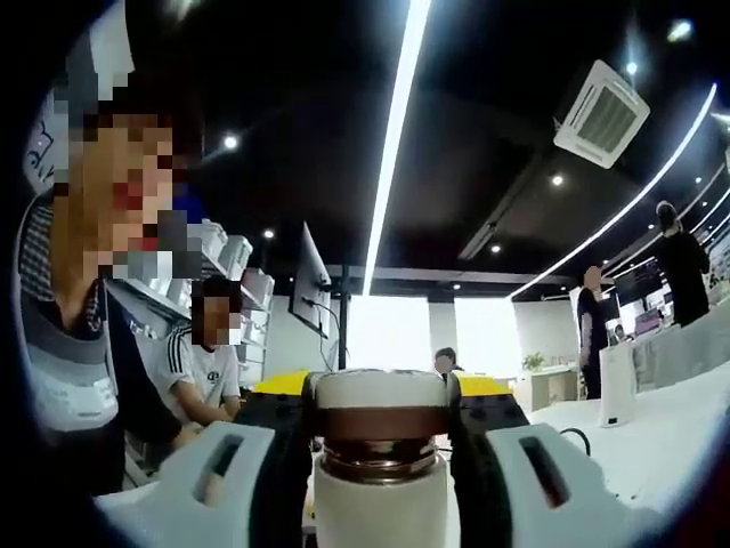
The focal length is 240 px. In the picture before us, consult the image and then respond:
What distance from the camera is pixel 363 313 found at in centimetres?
455.0

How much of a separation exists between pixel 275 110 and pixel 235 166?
0.900 metres

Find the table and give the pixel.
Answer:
(686,416)

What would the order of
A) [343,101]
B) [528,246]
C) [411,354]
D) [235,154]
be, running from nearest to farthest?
[343,101]
[235,154]
[528,246]
[411,354]

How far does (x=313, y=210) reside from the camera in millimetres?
2933

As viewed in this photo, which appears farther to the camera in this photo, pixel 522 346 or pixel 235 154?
pixel 522 346

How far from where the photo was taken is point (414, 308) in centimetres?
466.6

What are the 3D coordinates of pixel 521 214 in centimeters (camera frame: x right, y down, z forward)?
(196.3, -71.4, 283.2)

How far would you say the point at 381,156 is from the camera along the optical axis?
2.236 meters

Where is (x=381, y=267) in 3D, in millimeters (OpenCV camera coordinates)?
(57, 25, 4209)

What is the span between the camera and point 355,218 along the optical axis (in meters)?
3.052

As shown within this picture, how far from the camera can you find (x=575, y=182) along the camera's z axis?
2140 mm

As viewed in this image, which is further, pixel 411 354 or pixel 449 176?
pixel 411 354

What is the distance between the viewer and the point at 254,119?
1.754 m

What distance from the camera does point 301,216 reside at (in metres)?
3.020

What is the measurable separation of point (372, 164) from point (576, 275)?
5071 millimetres

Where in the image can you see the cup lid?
(380, 394)

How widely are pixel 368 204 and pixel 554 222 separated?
275.2 cm

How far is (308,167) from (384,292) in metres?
3.040

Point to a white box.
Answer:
(616,384)
